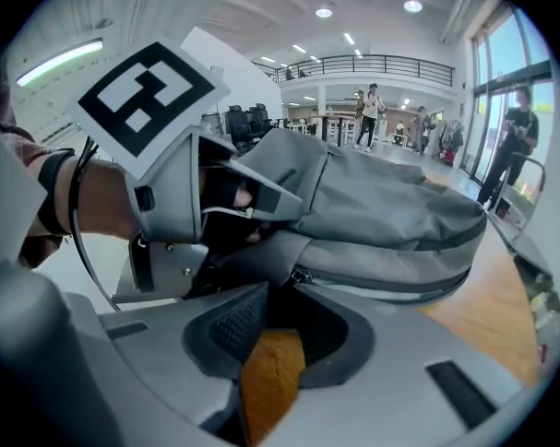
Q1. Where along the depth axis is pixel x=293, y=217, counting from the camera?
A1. 15.8 cm

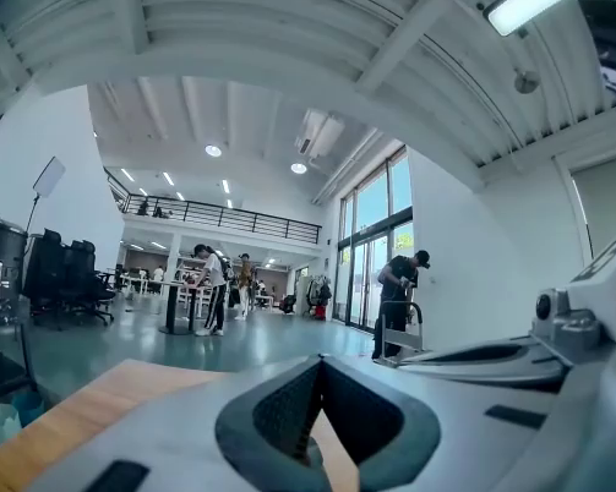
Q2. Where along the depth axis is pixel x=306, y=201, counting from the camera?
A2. 677.2 cm

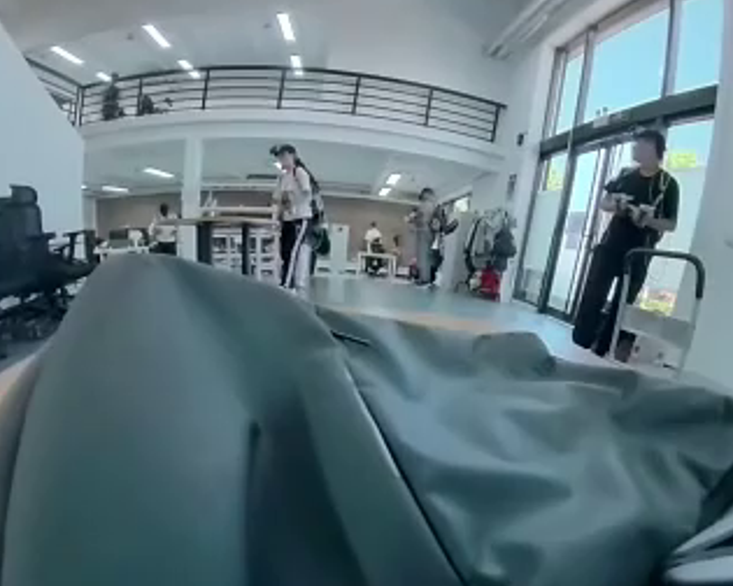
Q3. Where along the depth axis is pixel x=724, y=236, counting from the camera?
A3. 193.9 cm

